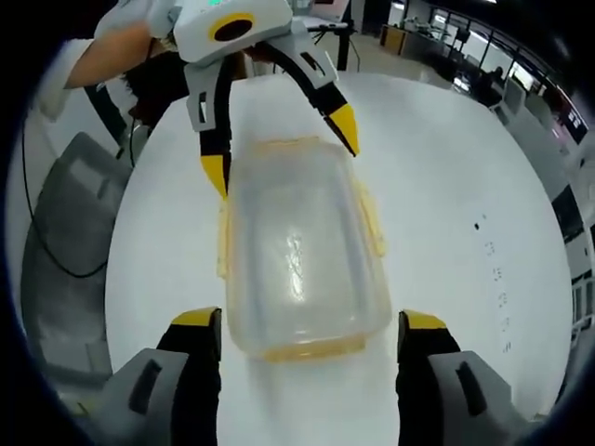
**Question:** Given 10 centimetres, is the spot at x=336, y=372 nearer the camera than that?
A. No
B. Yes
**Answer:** A

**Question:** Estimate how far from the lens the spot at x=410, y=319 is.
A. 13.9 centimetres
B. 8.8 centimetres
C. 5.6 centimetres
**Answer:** B

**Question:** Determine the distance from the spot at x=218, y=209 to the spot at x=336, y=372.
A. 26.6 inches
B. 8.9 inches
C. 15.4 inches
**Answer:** B

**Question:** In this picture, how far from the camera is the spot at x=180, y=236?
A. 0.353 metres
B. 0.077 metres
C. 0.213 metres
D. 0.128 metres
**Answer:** C

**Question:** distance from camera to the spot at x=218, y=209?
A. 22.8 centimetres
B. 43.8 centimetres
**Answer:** A

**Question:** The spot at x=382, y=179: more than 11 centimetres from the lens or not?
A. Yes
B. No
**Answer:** A

